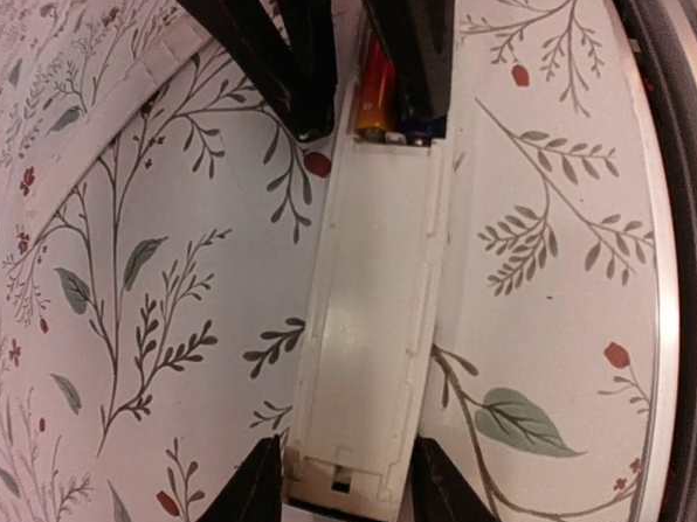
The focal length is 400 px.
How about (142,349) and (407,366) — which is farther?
(142,349)

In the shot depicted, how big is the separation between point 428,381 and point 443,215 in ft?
0.149

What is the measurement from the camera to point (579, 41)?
0.103 m

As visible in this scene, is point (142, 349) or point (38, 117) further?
point (38, 117)

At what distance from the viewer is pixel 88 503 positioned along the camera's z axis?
0.129m

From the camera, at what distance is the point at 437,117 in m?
0.084

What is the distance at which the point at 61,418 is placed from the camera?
0.138 m

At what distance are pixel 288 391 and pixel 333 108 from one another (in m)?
0.084

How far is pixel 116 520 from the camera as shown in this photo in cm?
12.4

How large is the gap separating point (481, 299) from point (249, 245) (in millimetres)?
71

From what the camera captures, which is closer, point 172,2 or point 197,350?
point 197,350

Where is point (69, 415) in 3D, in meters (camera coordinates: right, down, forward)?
(-0.122, 0.068, 0.137)

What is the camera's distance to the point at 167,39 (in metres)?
0.150

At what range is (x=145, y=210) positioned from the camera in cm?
13.7

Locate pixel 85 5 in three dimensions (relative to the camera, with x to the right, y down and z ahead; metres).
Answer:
(-0.172, -0.167, 0.184)

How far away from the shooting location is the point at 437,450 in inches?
3.34

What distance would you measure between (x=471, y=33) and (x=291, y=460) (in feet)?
0.449

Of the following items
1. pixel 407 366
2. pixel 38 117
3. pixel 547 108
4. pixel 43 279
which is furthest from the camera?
pixel 38 117

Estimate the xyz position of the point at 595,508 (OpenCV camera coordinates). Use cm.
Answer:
(7.1, 7.1, 8.4)

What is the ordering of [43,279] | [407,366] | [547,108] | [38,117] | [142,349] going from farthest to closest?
1. [38,117]
2. [43,279]
3. [142,349]
4. [547,108]
5. [407,366]

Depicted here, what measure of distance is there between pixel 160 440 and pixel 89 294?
0.066 metres

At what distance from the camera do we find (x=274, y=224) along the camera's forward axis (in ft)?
0.397

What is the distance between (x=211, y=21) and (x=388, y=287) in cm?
7.5
